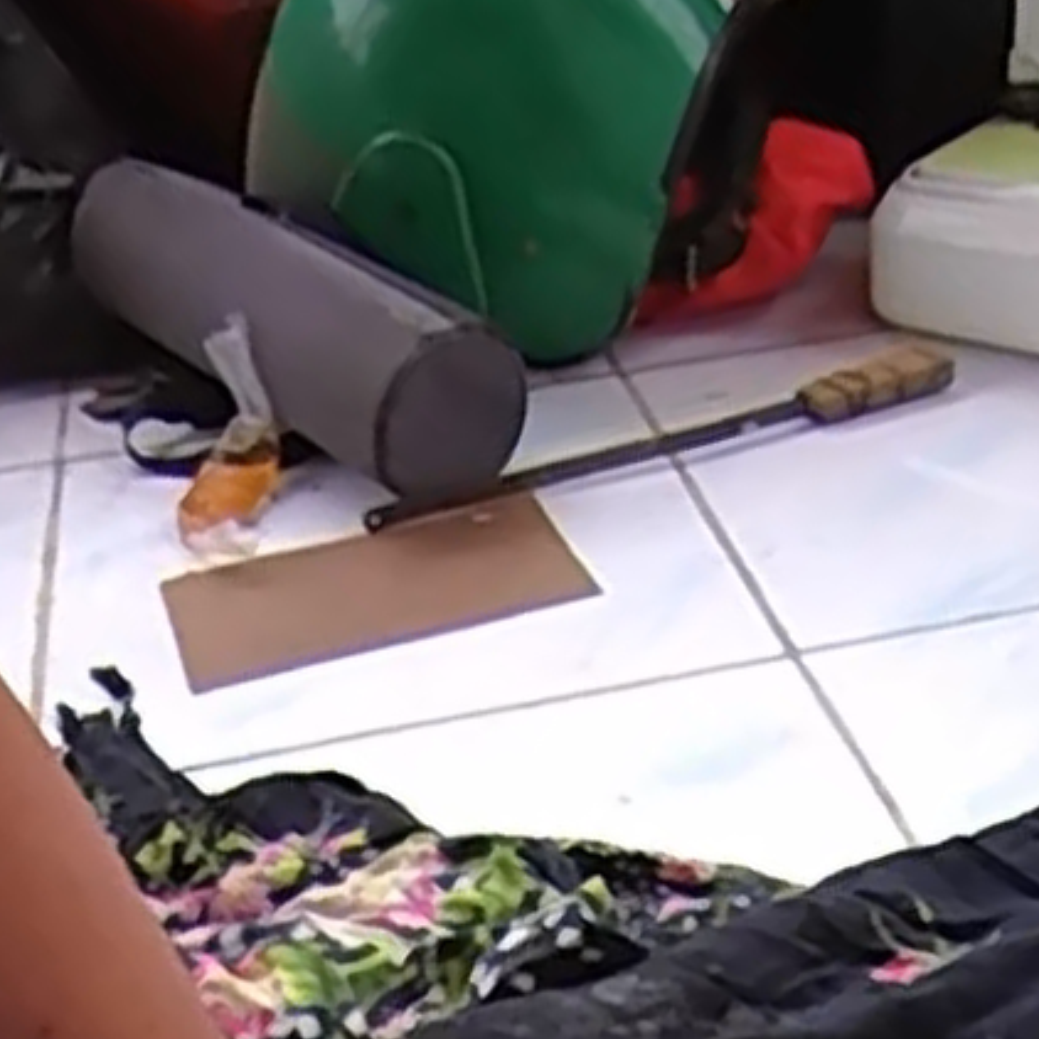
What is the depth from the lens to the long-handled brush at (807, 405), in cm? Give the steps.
Edges: (366, 529), (955, 358)
Physical span across the line of sight ≈ 30.1 cm
Apparent span = √((955 - 366)² + (529 - 358)²) = 613 px
Focal length ≈ 1730 px
Depth = focal length · physical span / apparent span = 1730 · 30.1 / 613 = 84.9 cm
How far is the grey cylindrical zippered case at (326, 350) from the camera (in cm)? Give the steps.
Edges: (77, 201), (514, 454)
Physical span across the line of sight ≈ 26.0 cm
Apparent span = √((514 - 77)² + (454 - 201)²) = 505 px
Depth = focal length · physical span / apparent span = 1730 · 26.0 / 505 = 89.1 cm
